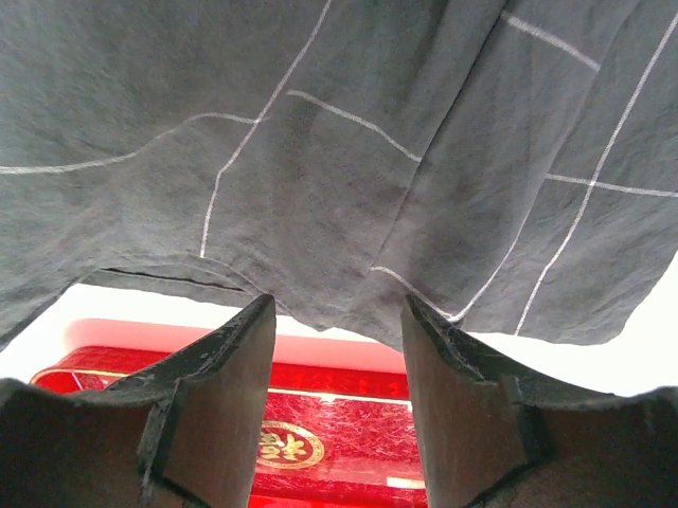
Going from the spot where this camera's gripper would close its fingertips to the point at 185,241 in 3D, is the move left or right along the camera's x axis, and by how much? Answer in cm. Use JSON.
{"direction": "left", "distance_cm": 5.4}

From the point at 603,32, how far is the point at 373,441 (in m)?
0.217

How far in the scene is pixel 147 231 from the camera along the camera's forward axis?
13.3 centimetres

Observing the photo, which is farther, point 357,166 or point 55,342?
point 55,342

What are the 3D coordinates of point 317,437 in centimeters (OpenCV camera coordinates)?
(-1.5, 10.7, 24.0)

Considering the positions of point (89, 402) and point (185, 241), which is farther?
point (185, 241)

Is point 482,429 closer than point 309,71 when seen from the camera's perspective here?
Yes

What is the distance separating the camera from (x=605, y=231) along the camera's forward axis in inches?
5.62

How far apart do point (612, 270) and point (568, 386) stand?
0.104 m

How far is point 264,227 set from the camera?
14.4 centimetres

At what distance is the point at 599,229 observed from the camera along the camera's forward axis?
142 mm

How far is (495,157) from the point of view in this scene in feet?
0.403

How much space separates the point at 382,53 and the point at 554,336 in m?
0.136

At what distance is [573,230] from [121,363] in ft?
0.667

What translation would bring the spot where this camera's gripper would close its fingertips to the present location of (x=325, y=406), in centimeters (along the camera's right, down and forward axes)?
(-0.7, 6.5, 7.0)

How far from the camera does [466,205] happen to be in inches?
5.20

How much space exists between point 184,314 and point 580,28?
17.8 cm

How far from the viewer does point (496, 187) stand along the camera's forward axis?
128mm

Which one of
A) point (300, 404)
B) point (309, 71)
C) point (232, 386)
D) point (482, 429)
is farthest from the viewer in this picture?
point (300, 404)

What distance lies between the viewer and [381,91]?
11.6cm

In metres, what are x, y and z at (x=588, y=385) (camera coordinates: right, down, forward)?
(0.119, 0.064, 0.198)

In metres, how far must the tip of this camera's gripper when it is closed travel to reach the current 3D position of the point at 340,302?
0.007

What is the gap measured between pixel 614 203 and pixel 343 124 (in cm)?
9.4

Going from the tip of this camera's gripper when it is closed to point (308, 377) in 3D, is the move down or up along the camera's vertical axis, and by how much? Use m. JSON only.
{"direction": "down", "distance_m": 0.041}

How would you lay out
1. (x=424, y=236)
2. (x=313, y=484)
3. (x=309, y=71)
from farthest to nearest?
(x=313, y=484) > (x=424, y=236) > (x=309, y=71)

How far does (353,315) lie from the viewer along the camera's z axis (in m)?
0.161

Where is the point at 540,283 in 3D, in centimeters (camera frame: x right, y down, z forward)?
(7.6, 1.1, 15.9)
